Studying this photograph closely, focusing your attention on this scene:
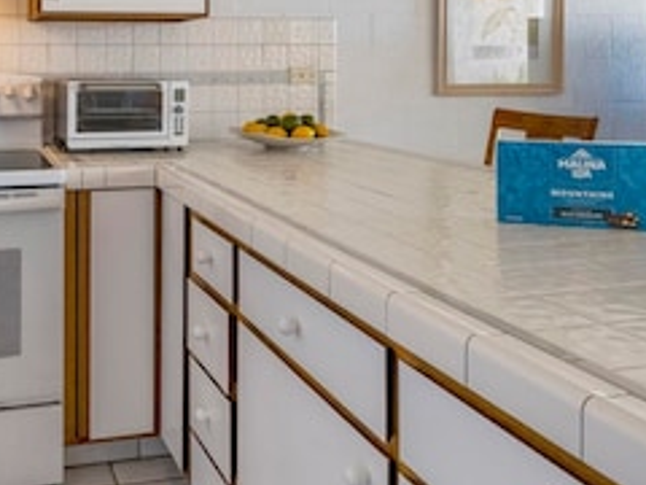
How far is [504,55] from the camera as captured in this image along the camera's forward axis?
3487 millimetres

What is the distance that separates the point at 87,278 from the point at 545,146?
1296 mm

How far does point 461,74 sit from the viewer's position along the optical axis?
3.41m

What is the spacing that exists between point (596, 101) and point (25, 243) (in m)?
2.74

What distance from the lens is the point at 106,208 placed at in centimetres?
214

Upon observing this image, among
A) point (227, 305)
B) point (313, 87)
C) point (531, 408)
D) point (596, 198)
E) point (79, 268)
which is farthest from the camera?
point (313, 87)

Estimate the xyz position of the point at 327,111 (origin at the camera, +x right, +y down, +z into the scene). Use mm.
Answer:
(5, -535, 3135)

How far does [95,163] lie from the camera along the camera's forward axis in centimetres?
219

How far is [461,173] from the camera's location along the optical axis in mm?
2052

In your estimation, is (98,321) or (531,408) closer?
(531,408)

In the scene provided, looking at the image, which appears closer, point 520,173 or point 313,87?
point 520,173

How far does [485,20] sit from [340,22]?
671 mm

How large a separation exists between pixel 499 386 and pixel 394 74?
2.56 metres

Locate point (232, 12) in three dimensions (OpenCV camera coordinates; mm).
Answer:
(-345, -900, 2882)

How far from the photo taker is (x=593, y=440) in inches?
30.2

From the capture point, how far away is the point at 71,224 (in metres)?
2.10

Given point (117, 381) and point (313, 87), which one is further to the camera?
point (313, 87)

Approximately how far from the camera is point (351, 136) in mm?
3226

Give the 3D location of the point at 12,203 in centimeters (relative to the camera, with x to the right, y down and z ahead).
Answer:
(-84, -9, 193)

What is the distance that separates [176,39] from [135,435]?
4.67 feet

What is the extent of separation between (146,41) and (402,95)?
3.75 feet

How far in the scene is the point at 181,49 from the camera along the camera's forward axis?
9.17 ft

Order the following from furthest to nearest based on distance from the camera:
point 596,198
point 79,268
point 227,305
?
point 79,268
point 227,305
point 596,198
